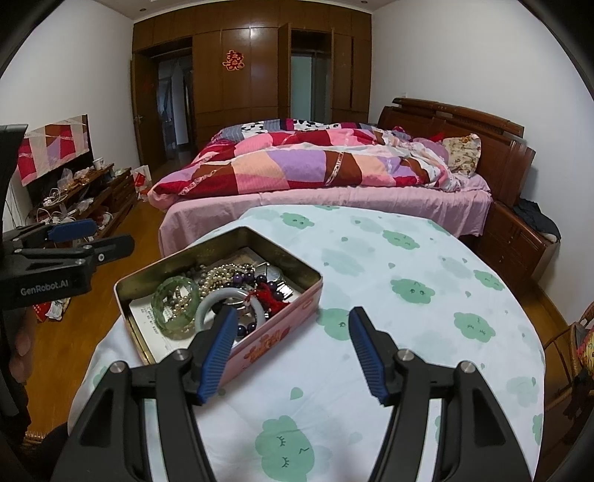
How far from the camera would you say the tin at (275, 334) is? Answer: That's 20.6 cm.
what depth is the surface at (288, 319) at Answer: Its depth is about 21.3 cm.
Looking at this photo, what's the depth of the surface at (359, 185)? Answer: About 97.1 cm from the camera.
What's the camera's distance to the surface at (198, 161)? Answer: The depth is 112.9 cm.
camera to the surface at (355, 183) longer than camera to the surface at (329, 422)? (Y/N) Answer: Y
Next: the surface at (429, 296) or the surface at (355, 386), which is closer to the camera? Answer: The surface at (355, 386) sits closer.
